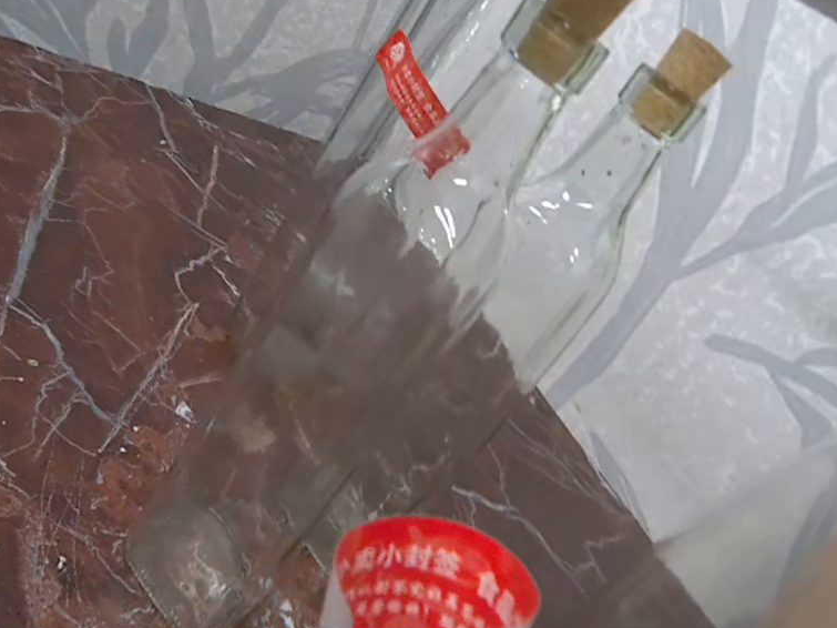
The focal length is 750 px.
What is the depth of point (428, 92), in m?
0.381
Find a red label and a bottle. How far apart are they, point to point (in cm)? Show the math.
Red label: at (452, 605), depth ≈ 10.0 cm
Bottle: at (371, 304), depth ≈ 23.9 cm
Offset across the image ≈ 2.7 cm
Depth offset = 23.9 − 10.0 = 13.9 cm
Total distance = √(offset across the image² + depth offset²) = √(2.7² + 13.9²) = 14.2 cm
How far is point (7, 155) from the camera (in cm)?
48.7
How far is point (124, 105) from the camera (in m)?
0.627
